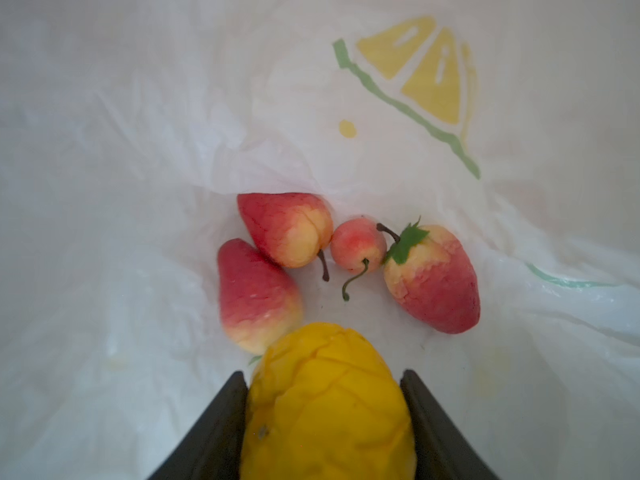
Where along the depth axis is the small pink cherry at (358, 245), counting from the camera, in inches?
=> ~7.0 in.
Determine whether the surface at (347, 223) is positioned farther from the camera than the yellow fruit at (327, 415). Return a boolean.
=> True
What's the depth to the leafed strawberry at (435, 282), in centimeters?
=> ~16.5 cm.
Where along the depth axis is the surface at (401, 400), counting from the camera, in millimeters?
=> ~78 mm.
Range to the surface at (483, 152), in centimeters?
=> ~24.0 cm.
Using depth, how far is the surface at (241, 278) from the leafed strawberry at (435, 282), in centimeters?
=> ~11.9 cm.
